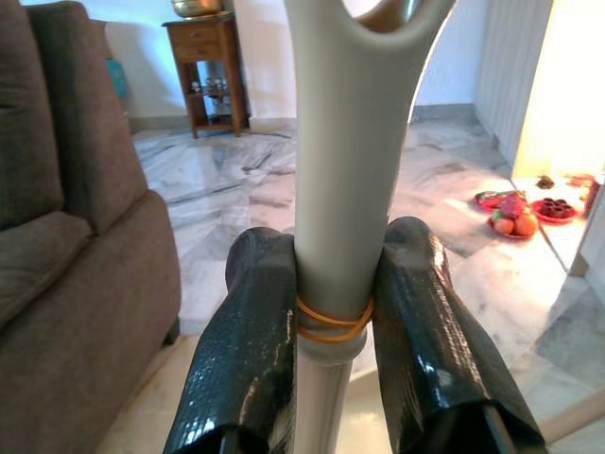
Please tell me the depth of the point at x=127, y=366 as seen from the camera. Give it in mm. 788
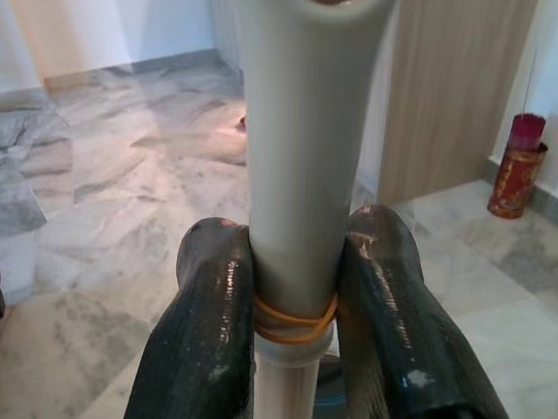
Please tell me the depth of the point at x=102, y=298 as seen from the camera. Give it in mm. 1100
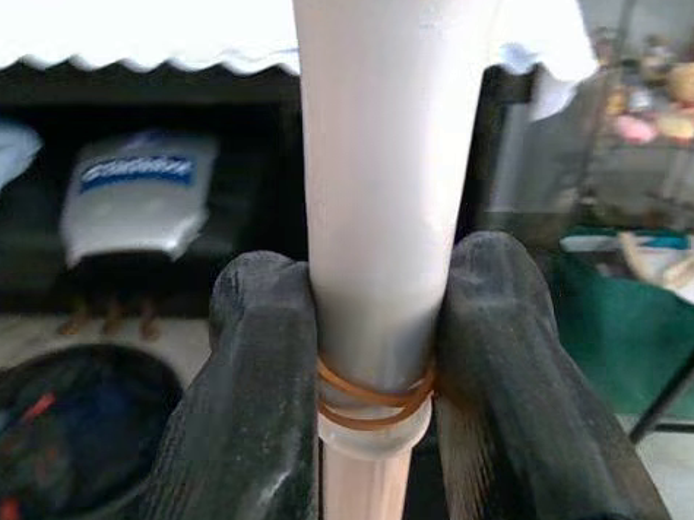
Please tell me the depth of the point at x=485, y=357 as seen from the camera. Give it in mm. 73
